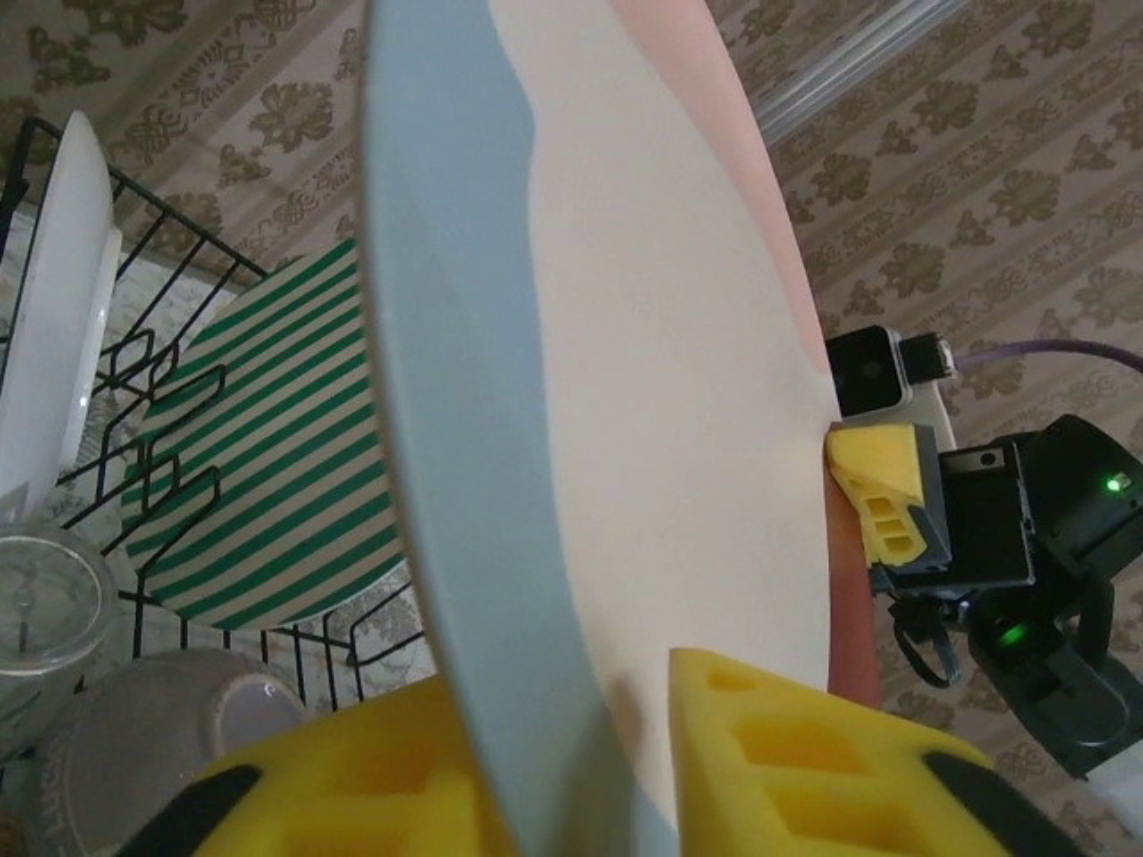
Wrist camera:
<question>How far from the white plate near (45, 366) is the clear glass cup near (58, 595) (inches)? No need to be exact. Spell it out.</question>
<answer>Three inches.</answer>
